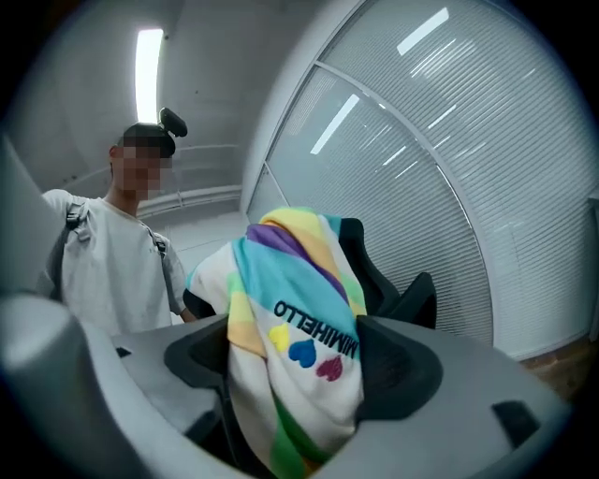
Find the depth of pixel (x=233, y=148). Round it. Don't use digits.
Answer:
Seven feet
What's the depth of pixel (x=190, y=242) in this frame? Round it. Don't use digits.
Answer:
Six feet
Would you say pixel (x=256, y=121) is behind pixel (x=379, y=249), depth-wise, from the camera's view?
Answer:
Yep
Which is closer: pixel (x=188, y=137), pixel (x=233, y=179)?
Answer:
Pixel (x=188, y=137)
